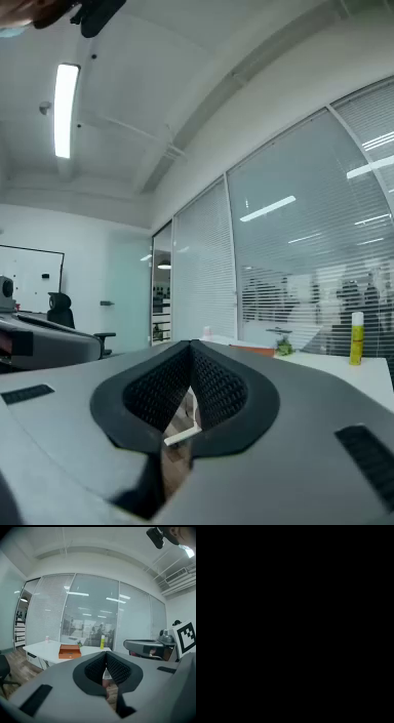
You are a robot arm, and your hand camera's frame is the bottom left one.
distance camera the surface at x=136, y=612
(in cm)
About 123.3 cm.
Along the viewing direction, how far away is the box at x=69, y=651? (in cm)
Approximately 66.4 cm.
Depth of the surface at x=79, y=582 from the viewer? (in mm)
It's about 1110 mm away.
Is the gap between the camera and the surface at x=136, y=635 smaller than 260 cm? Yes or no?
Yes.
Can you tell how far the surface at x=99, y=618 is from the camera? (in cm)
The surface at x=99, y=618 sits about 112.4 cm away.
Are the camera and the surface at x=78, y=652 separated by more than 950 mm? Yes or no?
No.
